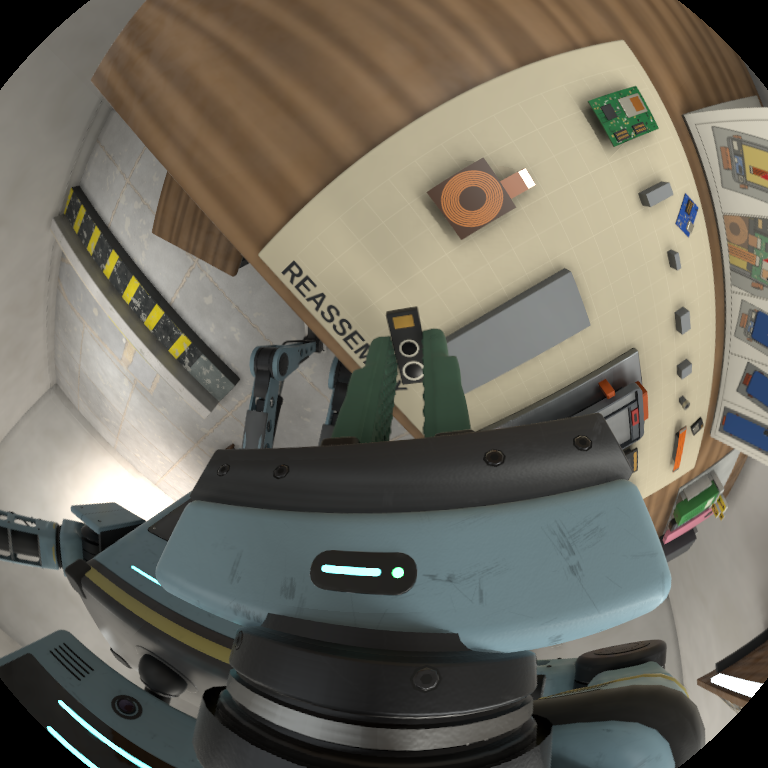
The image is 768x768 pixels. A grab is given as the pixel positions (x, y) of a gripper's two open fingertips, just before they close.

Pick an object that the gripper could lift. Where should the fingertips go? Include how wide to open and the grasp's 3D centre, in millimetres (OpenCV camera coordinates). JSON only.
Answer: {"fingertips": [[645, 172], [659, 213]], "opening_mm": 33, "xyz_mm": [190, -134, 109]}

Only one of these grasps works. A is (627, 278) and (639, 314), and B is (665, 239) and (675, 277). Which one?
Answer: B

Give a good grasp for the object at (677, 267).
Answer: [[660, 265], [681, 252]]

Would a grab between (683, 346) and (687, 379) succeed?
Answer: Yes

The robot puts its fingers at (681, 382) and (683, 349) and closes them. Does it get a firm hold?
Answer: Yes

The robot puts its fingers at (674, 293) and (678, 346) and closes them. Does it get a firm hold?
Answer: Yes

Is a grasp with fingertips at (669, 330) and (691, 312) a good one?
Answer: Yes

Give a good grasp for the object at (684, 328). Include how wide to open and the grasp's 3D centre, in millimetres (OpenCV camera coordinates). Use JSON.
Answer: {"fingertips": [[668, 327], [692, 310]], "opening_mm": 36, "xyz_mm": [260, -57, 156]}

